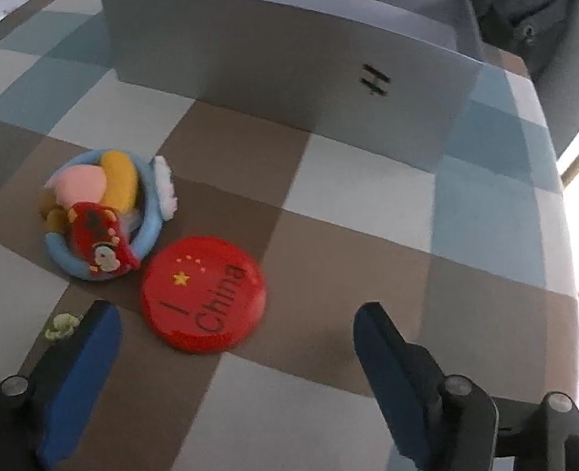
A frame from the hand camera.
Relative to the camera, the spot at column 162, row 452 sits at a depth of 10.0 centimetres.
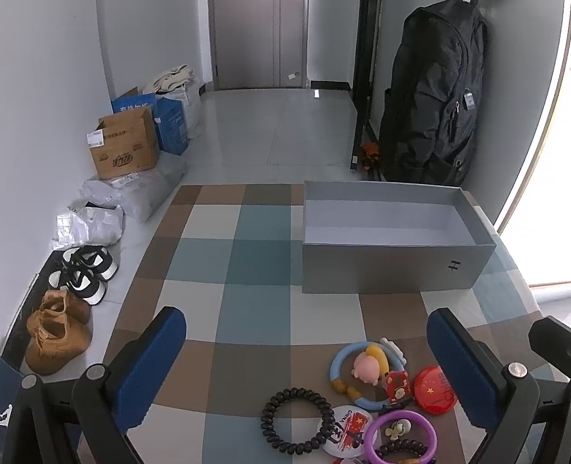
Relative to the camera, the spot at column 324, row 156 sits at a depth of 133.1 centimetres.
